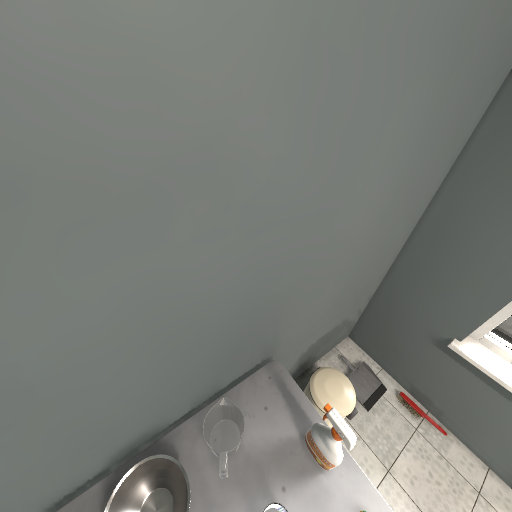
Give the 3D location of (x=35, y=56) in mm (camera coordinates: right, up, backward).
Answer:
(-189, 171, -187)

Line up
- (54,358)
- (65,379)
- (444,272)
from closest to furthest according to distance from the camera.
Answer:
(54,358), (65,379), (444,272)

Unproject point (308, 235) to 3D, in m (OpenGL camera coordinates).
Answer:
(0.145, 0.056, -0.600)

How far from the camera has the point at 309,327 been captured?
3.544 ft

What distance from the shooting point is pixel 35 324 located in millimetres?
310

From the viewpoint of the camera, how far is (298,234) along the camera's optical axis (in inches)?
22.41

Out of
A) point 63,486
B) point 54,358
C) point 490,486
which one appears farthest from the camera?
point 490,486

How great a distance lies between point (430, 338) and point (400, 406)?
562 millimetres

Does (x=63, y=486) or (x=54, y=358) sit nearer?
(x=54, y=358)

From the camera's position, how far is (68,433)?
0.480 metres

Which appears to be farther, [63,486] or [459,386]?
[459,386]

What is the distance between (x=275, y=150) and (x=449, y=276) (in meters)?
1.240

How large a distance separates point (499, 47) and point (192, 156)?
0.980 metres

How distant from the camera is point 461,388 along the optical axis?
4.083 feet

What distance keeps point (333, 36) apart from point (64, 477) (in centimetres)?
112.1

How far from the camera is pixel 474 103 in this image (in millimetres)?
747

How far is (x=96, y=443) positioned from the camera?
56.5cm

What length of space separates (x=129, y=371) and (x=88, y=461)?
1.192ft

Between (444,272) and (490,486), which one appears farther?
(490,486)

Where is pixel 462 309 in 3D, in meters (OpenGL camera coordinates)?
(1.058, -0.274, -1.116)

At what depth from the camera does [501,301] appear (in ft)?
3.226

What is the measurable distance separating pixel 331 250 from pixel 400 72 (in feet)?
1.521

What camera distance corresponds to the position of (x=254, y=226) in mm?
458
